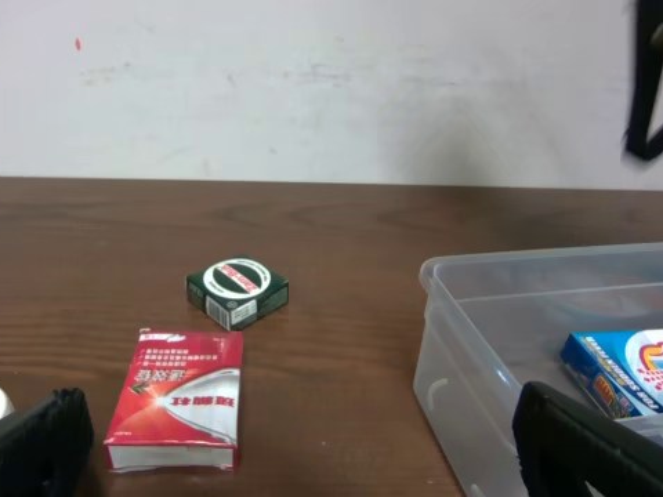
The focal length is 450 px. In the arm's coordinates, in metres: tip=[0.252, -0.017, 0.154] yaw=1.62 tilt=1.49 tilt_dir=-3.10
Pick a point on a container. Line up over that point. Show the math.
Container: at (511, 298)
Where the gripper would land: below the image
Offset right in the image: about 0.160 m
Offset up in the image: about 0.184 m
Image right, in the arm's axes = (cos(yaw), sin(yaw)) = (cos(1.62), sin(1.62)) = (-0.049, 0.999)
Image up, in the arm's axes = (-sin(yaw), cos(yaw)) = (-0.999, -0.049)
Move = offset right * image right + offset up * image up = 0.160 * (-0.049, 0.999) + 0.184 * (-0.999, -0.049) = (-0.192, 0.151) m
Target = tip + move = (0.252, -0.017) + (-0.192, 0.151) = (0.060, 0.134) m
Distance to move = sqrt((-0.192)^2 + 0.151^2) = 0.244 m
Already lined up (within 0.02 m)? 0.244 >= 0.02, so no
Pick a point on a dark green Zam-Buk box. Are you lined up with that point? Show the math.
Dark green Zam-Buk box: at (238, 290)
Where the gripper would land: below the image
Offset right in the image: about -0.034 m
Offset up in the image: about 0.230 m
Image right, in the arm's axes = (cos(yaw), sin(yaw)) = (cos(1.62), sin(1.62)) = (-0.049, 0.999)
Image up, in the arm's axes = (-sin(yaw), cos(yaw)) = (-0.999, -0.049)
Move = offset right * image right + offset up * image up = -0.034 * (-0.049, 0.999) + 0.230 * (-0.999, -0.049) = (-0.228, -0.045) m
Target = tip + move = (0.252, -0.017) + (-0.228, -0.045) = (0.024, -0.062) m
Distance to move = sqrt((-0.228)^2 + (-0.045)^2) = 0.232 m
Lined up (within 0.02 m)? 0.232 >= 0.02, so no
